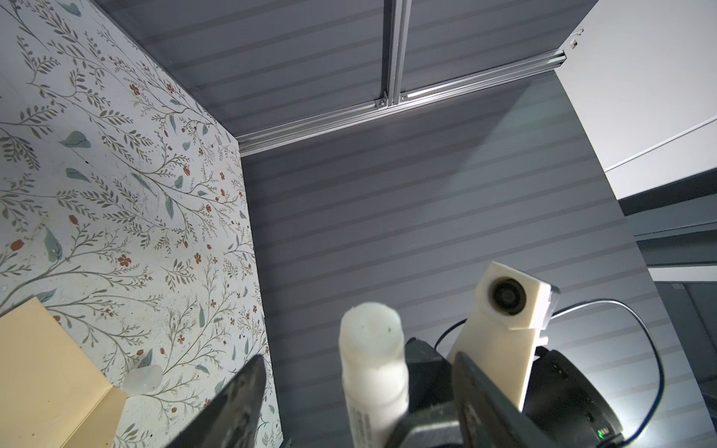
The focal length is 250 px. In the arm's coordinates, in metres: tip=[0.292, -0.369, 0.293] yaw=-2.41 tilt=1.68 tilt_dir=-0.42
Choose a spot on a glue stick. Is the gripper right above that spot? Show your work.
Glue stick: at (372, 369)
Going straight down, the gripper lands at: (356, 369)
Offset right in the picture ≈ -0.006 m (measured in the arm's xy plane; from this camera angle, the point appears right of the landing spot)
Offset up in the picture ≈ -0.012 m
Picture right, in the arm's axes = (cos(yaw), sin(yaw)) = (cos(-2.41), sin(-2.41)) = (-0.744, -0.668)
Picture up, in the arm's axes = (-sin(yaw), cos(yaw)) = (0.668, -0.744)
Move = offset right · picture right + offset up · picture up = -0.006 · (-0.744, -0.668) + (-0.012) · (0.668, -0.744) = (-0.004, 0.013) m
Goal = tip + move = (0.292, -0.369) + (-0.004, 0.013) = (0.288, -0.356) m
Length of the move = √((-0.004)² + 0.013²) = 0.014 m
Lined up (within 0.02 m)? 0.014 < 0.02, so yes
